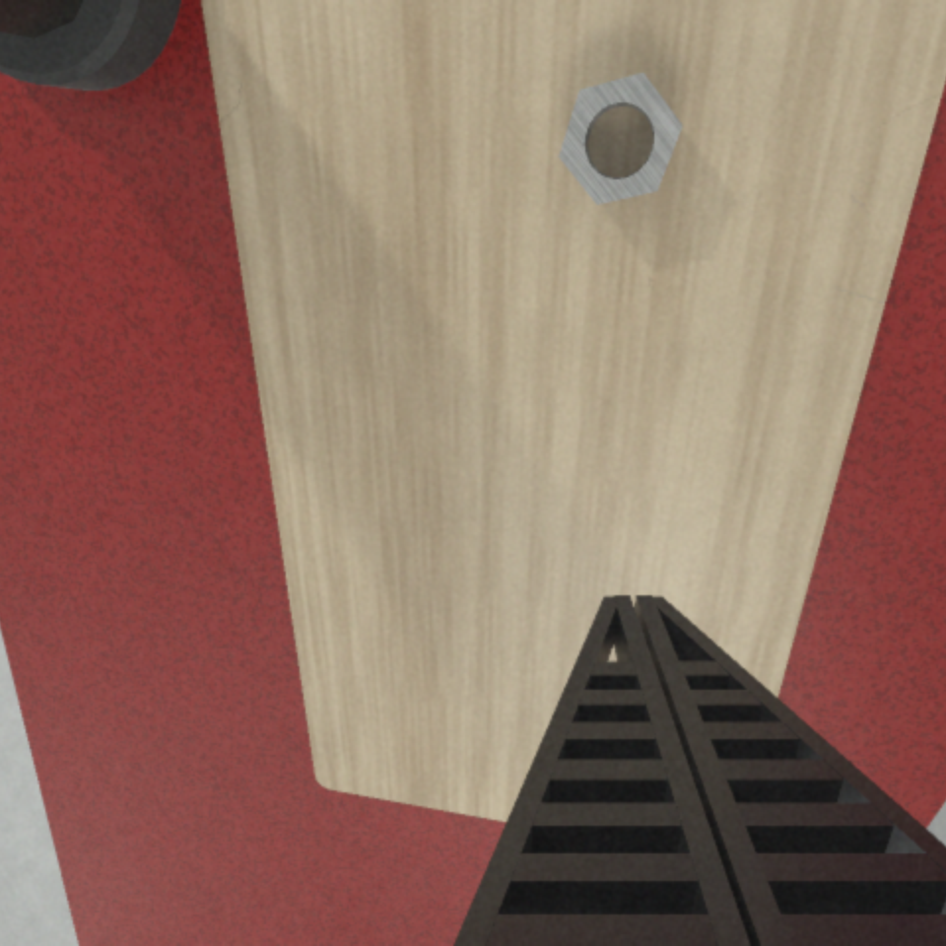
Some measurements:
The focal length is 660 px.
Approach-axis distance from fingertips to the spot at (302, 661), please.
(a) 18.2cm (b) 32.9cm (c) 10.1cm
a
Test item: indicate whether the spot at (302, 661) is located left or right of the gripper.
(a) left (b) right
a
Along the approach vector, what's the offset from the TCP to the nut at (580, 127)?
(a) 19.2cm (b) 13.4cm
b
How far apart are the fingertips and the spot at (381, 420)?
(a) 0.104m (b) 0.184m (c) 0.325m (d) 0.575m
b
